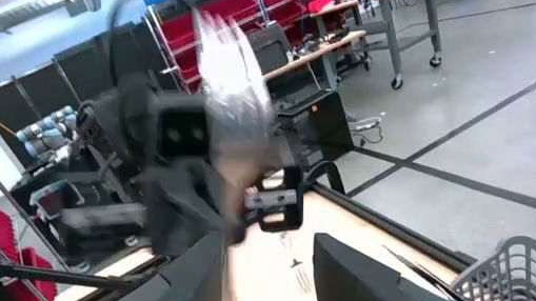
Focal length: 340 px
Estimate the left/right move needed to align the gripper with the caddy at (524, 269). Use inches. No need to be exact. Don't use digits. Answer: Right eleven inches.
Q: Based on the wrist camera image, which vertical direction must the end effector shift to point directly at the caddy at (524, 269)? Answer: Down.
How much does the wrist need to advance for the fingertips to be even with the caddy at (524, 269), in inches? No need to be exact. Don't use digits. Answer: Seven inches.
